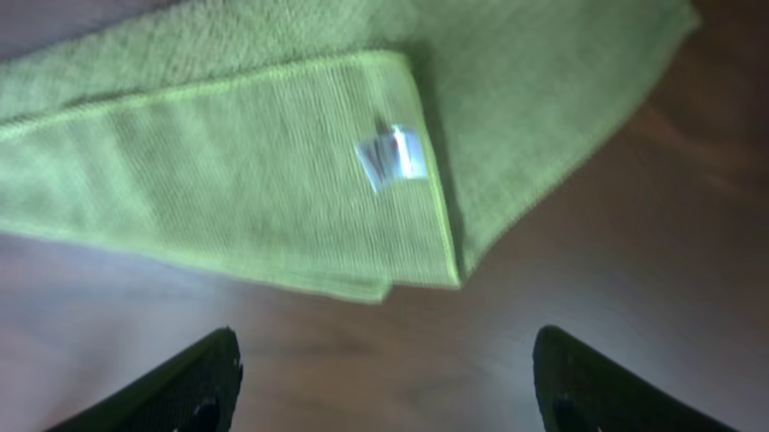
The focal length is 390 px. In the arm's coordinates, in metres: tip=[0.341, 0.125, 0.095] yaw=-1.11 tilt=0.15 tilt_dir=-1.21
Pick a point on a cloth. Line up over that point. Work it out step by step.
Cloth: pixel (188, 119)
Where the gripper would land: (350, 191)
Offset right in the picture ≈ -0.069 m
Offset up in the picture ≈ 0.037 m
Picture right, in the arm's axes = (cos(yaw), sin(yaw)) = (cos(-1.11), sin(-1.11)) = (0.445, -0.896)
Picture up, in the arm's axes = (-sin(yaw), cos(yaw)) = (0.896, 0.445)
Move = offset right · picture right + offset up · picture up = -0.069 · (0.445, -0.896) + 0.037 · (0.896, 0.445) = (0.002, 0.078) m
Goal = tip + move = (0.341, 0.125) + (0.002, 0.078) = (0.343, 0.203) m
Distance to move = √(0.002² + 0.078²) = 0.078 m
Lined up already (within 0.02 m)? 0.078 ≥ 0.02, so no
